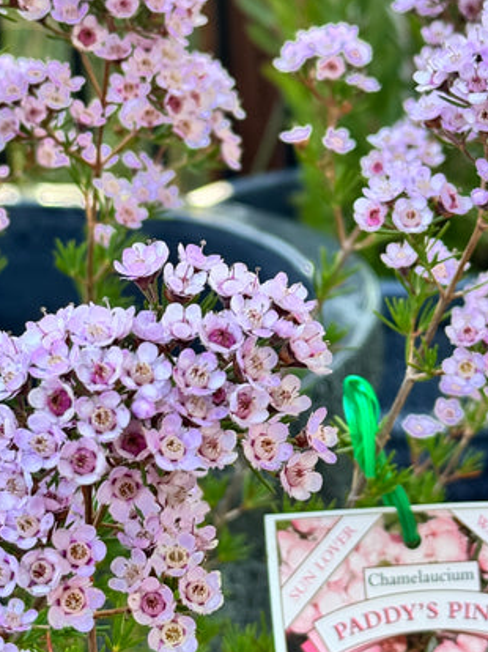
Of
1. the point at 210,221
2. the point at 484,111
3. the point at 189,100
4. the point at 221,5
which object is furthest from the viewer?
the point at 221,5

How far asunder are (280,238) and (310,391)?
1.10 ft

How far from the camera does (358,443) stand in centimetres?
59

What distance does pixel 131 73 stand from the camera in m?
0.66

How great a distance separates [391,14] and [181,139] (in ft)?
2.42

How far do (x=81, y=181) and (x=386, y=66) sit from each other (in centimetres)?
79

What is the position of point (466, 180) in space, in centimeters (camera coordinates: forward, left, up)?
(126, -21, 14)

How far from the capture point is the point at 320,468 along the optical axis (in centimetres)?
77

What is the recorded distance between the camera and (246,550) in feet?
2.24

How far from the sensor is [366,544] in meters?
0.61

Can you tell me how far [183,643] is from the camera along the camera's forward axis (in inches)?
19.1

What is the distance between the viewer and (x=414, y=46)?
1255 millimetres

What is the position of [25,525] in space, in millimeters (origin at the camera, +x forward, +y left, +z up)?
(458, 75, -68)

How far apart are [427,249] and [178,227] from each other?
0.51m

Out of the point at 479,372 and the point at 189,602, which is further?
the point at 479,372

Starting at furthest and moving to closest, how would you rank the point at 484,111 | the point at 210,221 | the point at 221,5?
the point at 221,5 > the point at 210,221 > the point at 484,111

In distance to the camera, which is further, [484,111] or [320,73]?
[320,73]

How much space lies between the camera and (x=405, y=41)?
1375 millimetres

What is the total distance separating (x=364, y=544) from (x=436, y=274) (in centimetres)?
13

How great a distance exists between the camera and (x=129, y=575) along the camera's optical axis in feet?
1.58

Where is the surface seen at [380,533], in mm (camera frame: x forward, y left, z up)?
(608, -61, -93)

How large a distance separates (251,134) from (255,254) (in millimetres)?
879

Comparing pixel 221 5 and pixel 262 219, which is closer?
pixel 262 219
